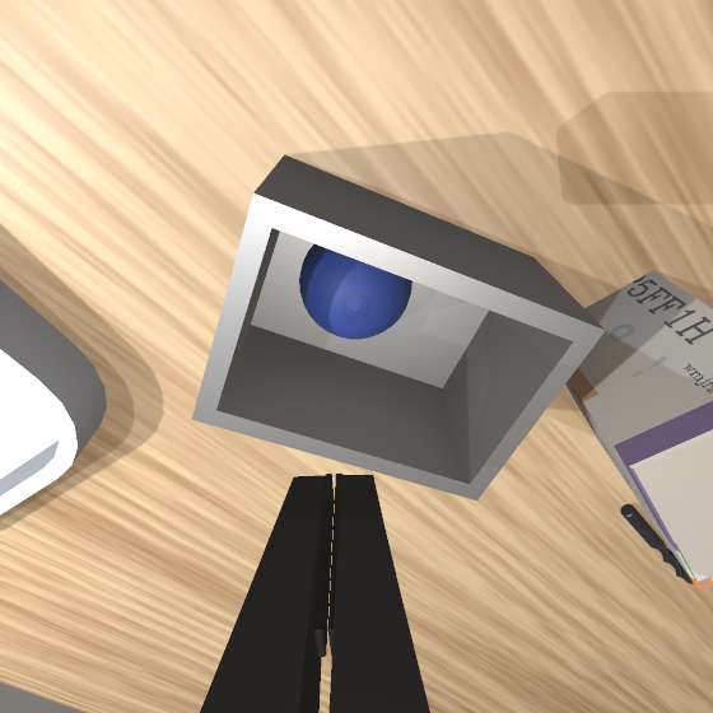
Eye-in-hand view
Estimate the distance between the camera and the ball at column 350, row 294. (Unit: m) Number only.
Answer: 0.15
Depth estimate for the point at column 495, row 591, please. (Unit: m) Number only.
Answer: 0.30
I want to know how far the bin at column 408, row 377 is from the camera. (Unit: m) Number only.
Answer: 0.21
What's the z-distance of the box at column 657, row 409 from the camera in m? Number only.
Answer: 0.14
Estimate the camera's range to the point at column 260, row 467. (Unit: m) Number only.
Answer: 0.24
